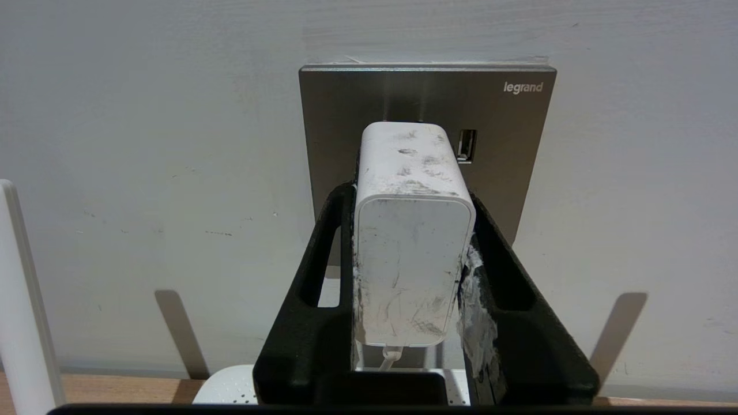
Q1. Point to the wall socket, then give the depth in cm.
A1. 507,121, 13 cm

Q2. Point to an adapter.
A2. 413,254

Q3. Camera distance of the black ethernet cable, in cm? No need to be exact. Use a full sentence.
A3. This photo doesn't show any black ethernet cable.

